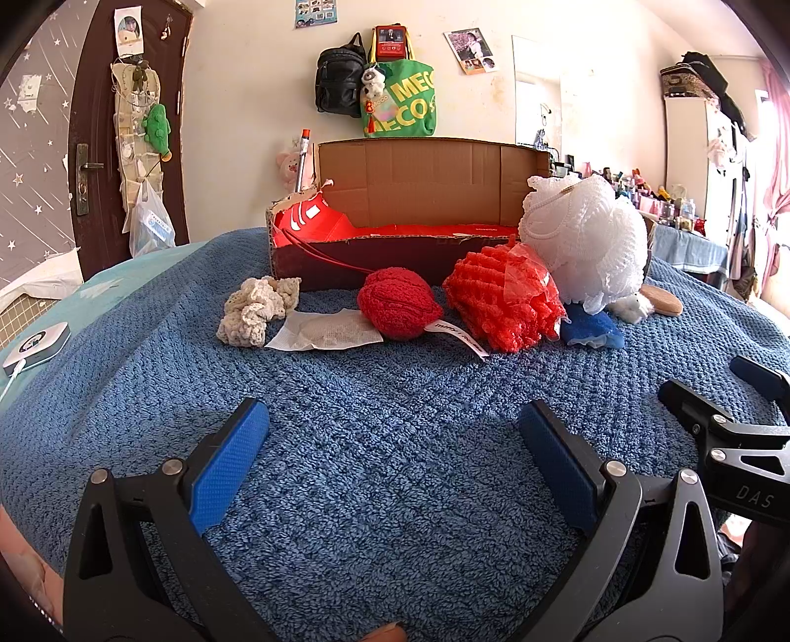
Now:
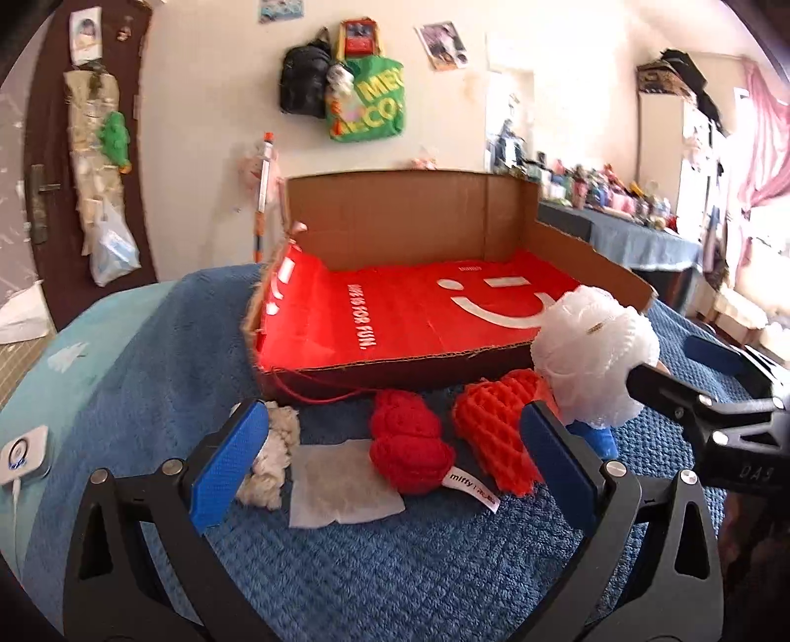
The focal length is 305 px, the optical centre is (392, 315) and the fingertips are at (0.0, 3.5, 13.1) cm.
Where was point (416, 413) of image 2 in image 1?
[407, 272]
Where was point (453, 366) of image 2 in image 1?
[446, 253]
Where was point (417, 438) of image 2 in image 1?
[404, 282]
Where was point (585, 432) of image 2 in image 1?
[582, 316]
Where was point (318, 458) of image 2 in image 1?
[312, 316]
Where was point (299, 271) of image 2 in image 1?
[323, 216]
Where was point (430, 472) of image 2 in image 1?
[413, 309]
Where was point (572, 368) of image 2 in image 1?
[551, 227]
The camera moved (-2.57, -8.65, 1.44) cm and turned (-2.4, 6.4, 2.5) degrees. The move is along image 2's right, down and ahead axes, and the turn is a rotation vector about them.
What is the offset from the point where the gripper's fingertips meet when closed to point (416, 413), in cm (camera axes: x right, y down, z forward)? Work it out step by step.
Same point in image 1: (407, 272)
Lens distortion: small
Without the rotation = (407, 272) rotated by (2.4, -6.4, -2.5) degrees = (371, 259)
Parallax in y = 259 - 413 = -154 px
Pixels from centre = 259 - 315 = -56 px
Depth = (focal length · move down - pixels from centre · move ahead) / parallax = (305 · (-8.65) - (-56) · 1.44) / (-154) = (-2638.25 - (-80.64)) / (-154) = -2557.61 / (-154) = 16.6 cm
Right of the camera ≈ 1.4 cm
Down from the camera ≈ 5.5 cm
From the fingertips = (right, down, depth) - fingertips = (1.4, 5.5, 16.6) - (0.0, 3.5, 13.1) = (1.4, 2.0, 3.5) cm
Between the fingers? no
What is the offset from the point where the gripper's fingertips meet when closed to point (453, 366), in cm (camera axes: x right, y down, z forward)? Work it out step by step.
Same point in image 1: (446, 253)
Lens distortion: small
Without the rotation = (446, 253) rotated by (2.4, -6.4, -2.5) degrees = (409, 239)
Parallax in y = 239 - 366 = -127 px
Pixels from centre = 239 - 315 = -76 px
Depth = (focal length · move down - pixels from centre · move ahead) / parallax = (305 · (-8.65) - (-76) · 1.44) / (-127) = (-2638.25 - (-109.44)) / (-127) = -2528.81 / (-127) = 19.9 cm
Right of the camera = (x - centre x) · depth / focal length = (453 - 392) · 19.9 / 305 = 4.0 cm
Down from the camera = (y - centre y) · depth / focal length = (366 - 315) · 19.9 / 305 = 3.3 cm
From the fingertips = (right, down, depth) - fingertips = (4.0, 3.3, 19.9) - (0.0, 3.5, 13.1) = (4.0, -0.2, 6.8) cm
Between the fingers? no
